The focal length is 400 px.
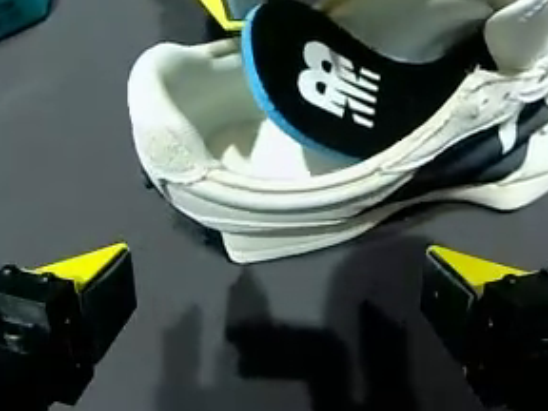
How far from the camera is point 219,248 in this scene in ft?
0.748

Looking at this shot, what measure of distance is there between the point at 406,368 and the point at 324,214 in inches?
4.16

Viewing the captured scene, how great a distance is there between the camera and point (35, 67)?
0.293m

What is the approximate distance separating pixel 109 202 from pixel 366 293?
0.165 meters

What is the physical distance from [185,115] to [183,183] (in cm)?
2.4

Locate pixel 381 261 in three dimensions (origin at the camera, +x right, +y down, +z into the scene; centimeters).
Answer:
(5.7, 3.2, 21.1)

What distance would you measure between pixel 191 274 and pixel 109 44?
192 mm

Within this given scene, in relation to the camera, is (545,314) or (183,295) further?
(183,295)

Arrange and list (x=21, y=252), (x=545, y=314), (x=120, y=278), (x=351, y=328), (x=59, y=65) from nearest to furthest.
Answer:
(x=545, y=314) < (x=120, y=278) < (x=351, y=328) < (x=21, y=252) < (x=59, y=65)

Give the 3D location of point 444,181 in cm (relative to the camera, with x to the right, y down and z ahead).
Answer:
(6.9, -0.7, 15.4)

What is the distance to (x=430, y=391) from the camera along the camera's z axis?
18.8cm

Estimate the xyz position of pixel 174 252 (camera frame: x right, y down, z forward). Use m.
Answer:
(-0.058, 0.029, 0.232)

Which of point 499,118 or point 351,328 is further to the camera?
point 351,328

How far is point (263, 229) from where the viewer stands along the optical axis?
0.568ft

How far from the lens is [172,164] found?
0.133 metres

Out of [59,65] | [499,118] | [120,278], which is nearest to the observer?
[120,278]

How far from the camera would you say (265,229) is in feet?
0.568

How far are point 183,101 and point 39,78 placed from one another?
0.238m

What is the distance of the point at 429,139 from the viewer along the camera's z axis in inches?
4.79

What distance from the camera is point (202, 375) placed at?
0.694 feet

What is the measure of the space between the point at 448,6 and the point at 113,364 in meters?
0.261

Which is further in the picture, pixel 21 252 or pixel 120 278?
pixel 21 252

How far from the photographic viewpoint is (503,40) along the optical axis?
9.5 centimetres
